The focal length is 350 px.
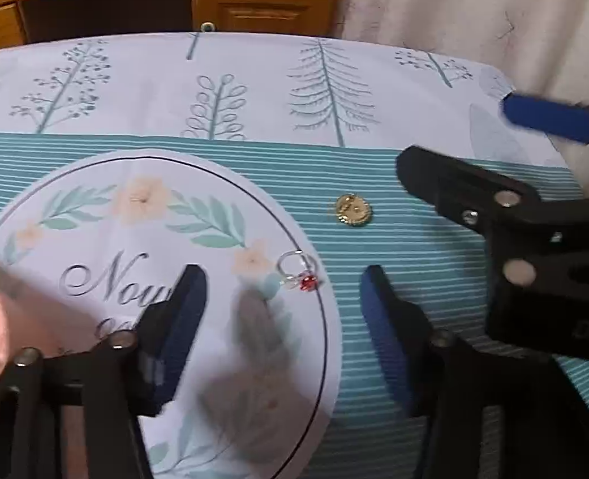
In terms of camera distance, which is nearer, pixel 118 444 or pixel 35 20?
pixel 118 444

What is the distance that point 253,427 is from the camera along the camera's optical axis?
4.85 inches

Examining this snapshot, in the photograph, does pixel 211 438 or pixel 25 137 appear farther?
pixel 25 137

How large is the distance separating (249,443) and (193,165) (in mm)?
145

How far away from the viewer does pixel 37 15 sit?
62.2cm

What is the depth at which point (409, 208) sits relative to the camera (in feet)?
0.611

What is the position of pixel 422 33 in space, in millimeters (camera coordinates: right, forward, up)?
(225, 492, 344)

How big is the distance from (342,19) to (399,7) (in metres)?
0.313

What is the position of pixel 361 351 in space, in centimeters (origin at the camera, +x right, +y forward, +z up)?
(2.9, 14.4, -4.9)

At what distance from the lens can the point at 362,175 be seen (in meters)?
0.196

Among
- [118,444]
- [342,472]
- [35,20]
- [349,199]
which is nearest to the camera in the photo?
[118,444]

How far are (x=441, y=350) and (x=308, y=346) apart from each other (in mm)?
74

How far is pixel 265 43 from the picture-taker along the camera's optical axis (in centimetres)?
26.3

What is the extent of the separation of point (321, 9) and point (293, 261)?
846 millimetres

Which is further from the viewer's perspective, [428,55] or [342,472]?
[428,55]

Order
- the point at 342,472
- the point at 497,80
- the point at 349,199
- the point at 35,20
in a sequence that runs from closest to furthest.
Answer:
the point at 342,472, the point at 349,199, the point at 497,80, the point at 35,20

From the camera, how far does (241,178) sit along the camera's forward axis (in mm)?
186

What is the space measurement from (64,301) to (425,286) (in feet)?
0.570

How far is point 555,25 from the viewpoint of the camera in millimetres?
266

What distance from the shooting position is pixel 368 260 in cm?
16.7

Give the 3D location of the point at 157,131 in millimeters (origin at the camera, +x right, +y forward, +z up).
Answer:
(-87, 199, 66)

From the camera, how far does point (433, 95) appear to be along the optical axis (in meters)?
0.249

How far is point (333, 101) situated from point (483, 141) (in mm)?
118
